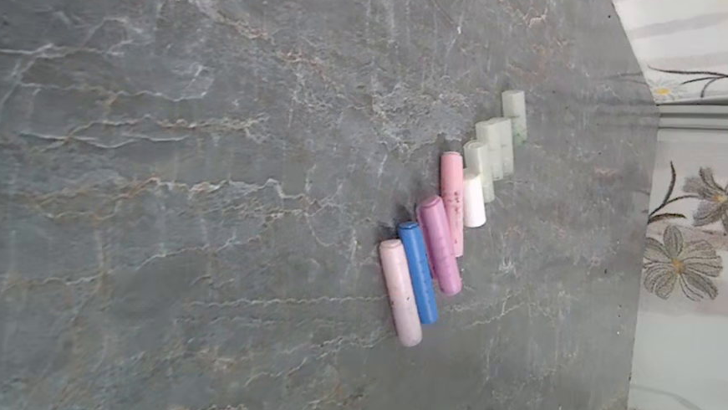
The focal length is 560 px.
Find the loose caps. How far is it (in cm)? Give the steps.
Pixel: (434, 237)
Opposite edges: (429, 198), (453, 295)
Size in the image = √((453 − 429)² + (295 − 198)²) = 100 px
Real size ≈ 5.7 cm
Depth = focal length × real size / size in the image = 560 × 5.7 / 100 = 31.9 cm
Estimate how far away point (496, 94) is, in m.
0.394
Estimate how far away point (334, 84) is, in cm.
26.0
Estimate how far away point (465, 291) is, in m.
0.367
